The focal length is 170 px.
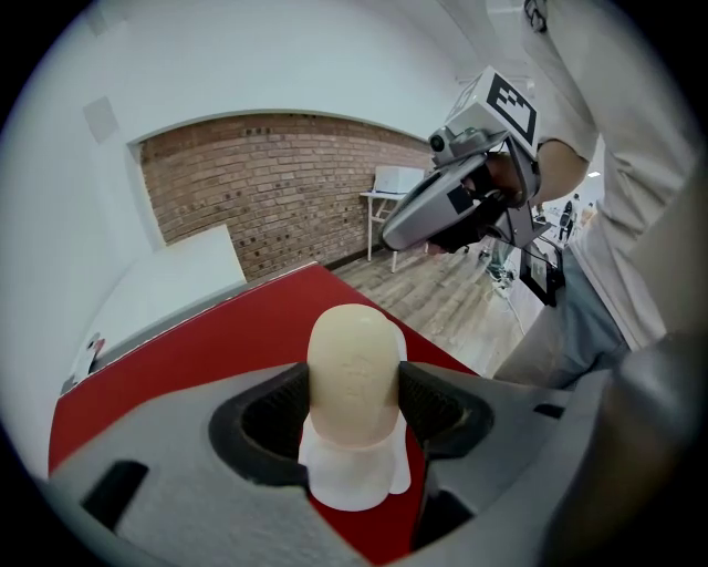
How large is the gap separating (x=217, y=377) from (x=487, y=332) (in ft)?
5.522

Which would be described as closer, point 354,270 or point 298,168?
point 298,168

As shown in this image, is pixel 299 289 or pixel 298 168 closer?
pixel 299 289

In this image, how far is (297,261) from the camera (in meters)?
1.555

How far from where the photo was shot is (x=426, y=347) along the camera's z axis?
8.20 inches

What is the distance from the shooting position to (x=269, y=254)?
132.9 cm

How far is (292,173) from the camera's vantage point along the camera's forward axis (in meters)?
1.152

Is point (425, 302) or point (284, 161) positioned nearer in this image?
point (284, 161)

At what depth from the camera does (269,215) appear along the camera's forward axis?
3.905 feet

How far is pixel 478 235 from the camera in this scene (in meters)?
0.168

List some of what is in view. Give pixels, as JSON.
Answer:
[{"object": "white soap dish", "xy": [353, 485]}]

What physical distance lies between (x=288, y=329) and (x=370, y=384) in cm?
19.3

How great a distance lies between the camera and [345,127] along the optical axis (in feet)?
3.987

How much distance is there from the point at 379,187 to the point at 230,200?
4.616 feet

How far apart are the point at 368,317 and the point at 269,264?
1.490 m

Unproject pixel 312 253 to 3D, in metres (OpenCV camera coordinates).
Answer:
(-0.418, -0.298, 1.633)

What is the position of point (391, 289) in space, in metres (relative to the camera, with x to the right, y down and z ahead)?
(0.368, 0.069, 1.646)

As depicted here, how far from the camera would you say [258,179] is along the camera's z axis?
1013 mm
